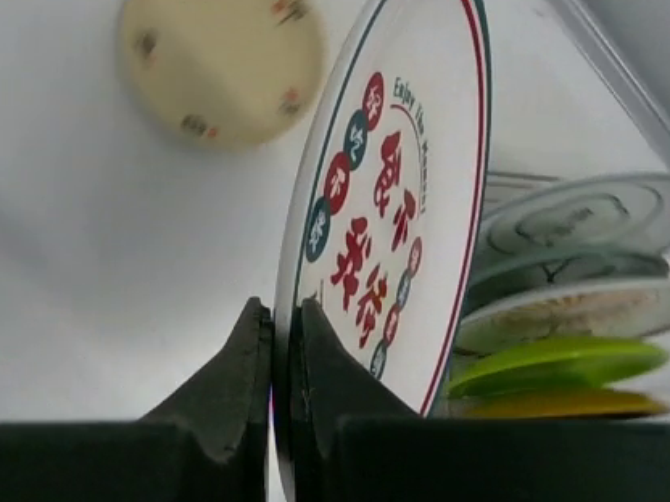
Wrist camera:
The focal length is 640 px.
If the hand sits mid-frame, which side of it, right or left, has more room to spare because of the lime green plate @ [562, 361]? Left
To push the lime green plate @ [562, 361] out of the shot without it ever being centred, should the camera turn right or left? Left
